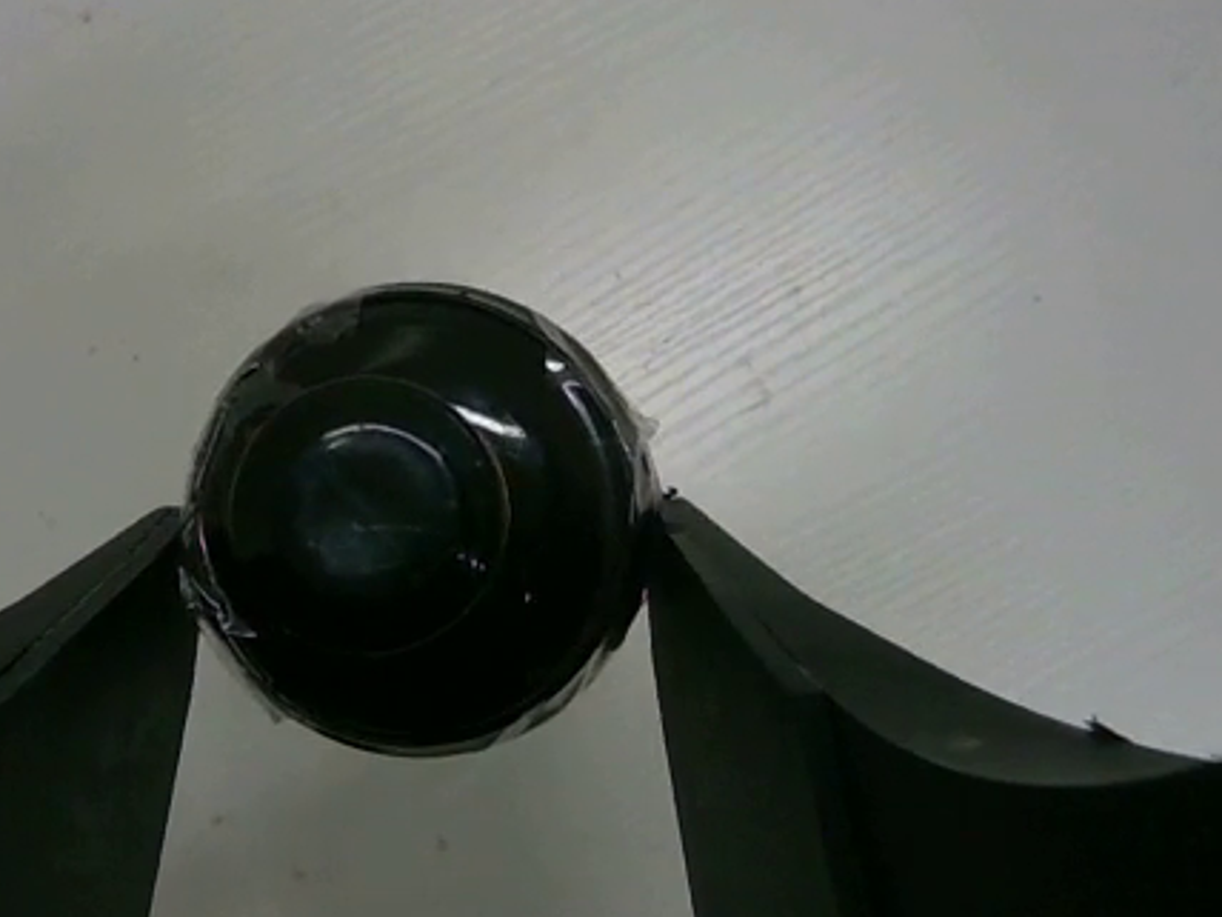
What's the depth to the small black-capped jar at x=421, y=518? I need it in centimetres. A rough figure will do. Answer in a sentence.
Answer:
In this image, the depth of the small black-capped jar at x=421, y=518 is roughly 12cm.
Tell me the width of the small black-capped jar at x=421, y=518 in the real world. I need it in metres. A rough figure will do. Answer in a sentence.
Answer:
The small black-capped jar at x=421, y=518 has a width of 0.05m.
